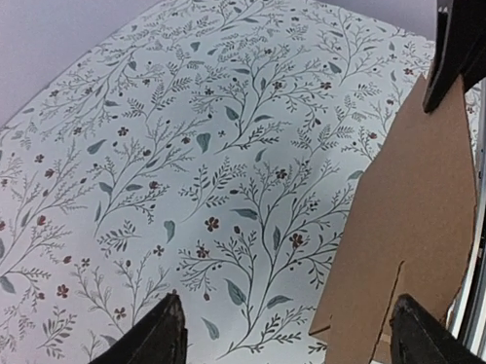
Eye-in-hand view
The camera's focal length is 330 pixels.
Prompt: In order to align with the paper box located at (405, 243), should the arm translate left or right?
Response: right

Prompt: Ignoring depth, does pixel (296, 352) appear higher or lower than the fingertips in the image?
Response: In the image, pixel (296, 352) appears lower than the fingertips.

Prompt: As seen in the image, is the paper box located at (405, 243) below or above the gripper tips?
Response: In the image, the paper box located at (405, 243) is above the gripper tips.

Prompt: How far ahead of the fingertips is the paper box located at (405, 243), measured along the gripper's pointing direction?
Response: About 51 millimeters, forward only.

